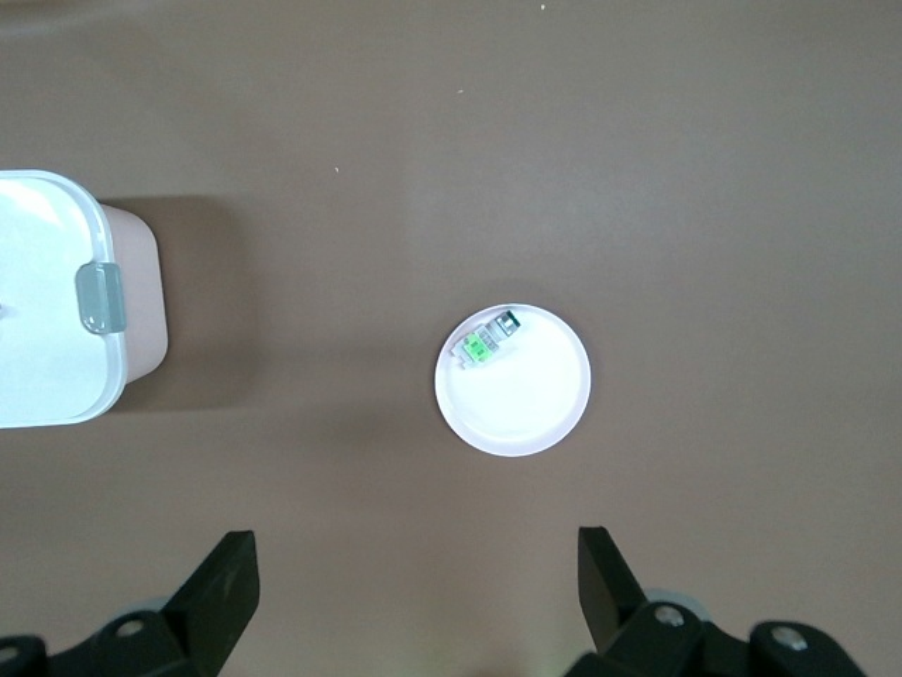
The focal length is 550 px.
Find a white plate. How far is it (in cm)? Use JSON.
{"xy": [530, 401], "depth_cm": 66.3}
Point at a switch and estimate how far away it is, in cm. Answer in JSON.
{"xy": [485, 342], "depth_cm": 63.0}
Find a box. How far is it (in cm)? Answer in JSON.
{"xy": [42, 296], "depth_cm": 50.2}
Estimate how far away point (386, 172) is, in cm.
63.2
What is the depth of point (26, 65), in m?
0.62
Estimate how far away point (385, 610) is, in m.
0.71
